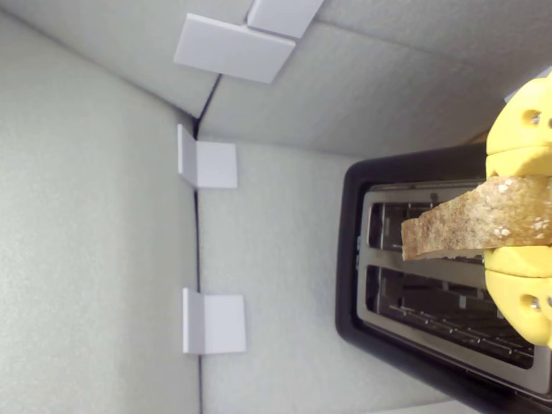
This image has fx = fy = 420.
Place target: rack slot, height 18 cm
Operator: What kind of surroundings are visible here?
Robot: Plain pale grey panels
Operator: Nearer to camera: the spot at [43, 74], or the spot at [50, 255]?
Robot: spot at [50, 255]
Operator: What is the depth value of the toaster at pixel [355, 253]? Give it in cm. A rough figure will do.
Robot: 56
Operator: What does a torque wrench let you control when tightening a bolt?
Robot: How much torque is applied
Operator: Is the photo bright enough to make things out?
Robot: Yes, the lighting is fairly even and the main objects are easy to make out.
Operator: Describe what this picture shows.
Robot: A yellow gripper holds a piece of bread above a two-slot toaster with a black rim, with pale grey panels and white brackets around it.
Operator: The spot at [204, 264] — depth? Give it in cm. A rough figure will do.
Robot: 61
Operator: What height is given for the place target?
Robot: 18 cm
